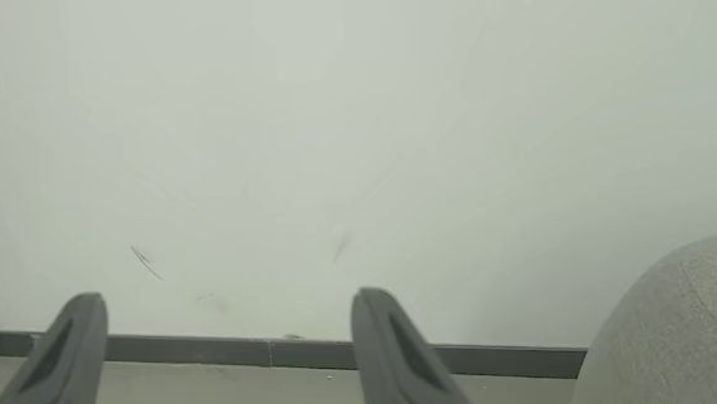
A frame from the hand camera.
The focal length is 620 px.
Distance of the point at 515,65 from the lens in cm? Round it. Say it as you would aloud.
sixty-nine centimetres
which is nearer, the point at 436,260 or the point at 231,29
the point at 231,29
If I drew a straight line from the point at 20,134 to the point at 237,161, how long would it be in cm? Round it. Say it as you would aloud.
twenty-eight centimetres
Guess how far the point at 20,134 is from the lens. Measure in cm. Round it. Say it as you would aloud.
seventy-two centimetres
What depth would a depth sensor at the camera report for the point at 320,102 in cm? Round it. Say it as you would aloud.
seventy-one centimetres
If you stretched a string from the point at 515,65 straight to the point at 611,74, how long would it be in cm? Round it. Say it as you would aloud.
nine centimetres
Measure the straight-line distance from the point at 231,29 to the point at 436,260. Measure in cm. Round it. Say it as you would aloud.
thirty-six centimetres
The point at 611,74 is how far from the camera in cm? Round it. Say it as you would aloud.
sixty-nine centimetres
